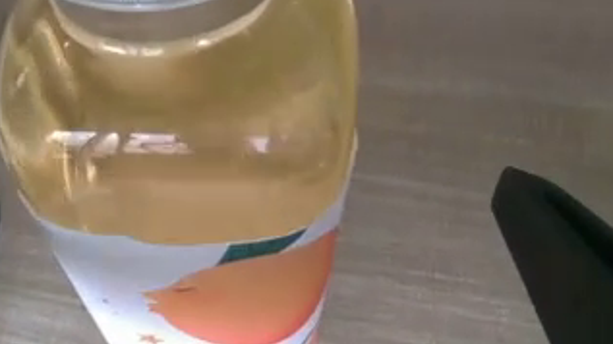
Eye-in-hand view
Operator: Of point x=492, y=113 and point x=28, y=157, which one is farther from the camera?
Robot: point x=492, y=113
Operator: Between the bottle @ x=184, y=207 and point x=339, y=267, which is further from where the shot was taken?
Robot: point x=339, y=267
Operator: More than 10 cm between the camera and point x=480, y=258? True or false?
Robot: true
Operator: Work out whether point x=606, y=317 or point x=534, y=105 is the more distant one.
Robot: point x=534, y=105
Operator: How far is point x=534, y=105 from point x=606, y=317? Report lengths in cm. Just the number.
Robot: 20.3
Operator: the camera and point x=459, y=230 less than 20 cm apart? True or false?
Robot: false
Operator: how far between the bottle @ x=184, y=207 and point x=459, y=230
Report lengths in cm. Just the number.
Robot: 17.3
